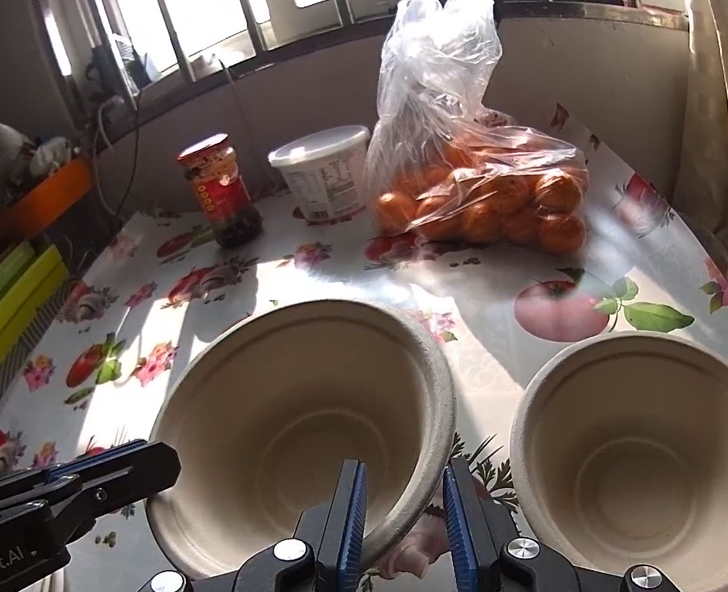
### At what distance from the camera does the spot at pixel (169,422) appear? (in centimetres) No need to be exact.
16 centimeters.

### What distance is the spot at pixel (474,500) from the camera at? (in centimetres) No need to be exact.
9 centimeters.

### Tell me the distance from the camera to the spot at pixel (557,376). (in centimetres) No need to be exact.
16 centimeters.

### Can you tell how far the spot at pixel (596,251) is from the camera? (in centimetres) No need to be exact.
30 centimeters.

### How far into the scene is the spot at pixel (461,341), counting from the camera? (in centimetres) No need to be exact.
26 centimeters.

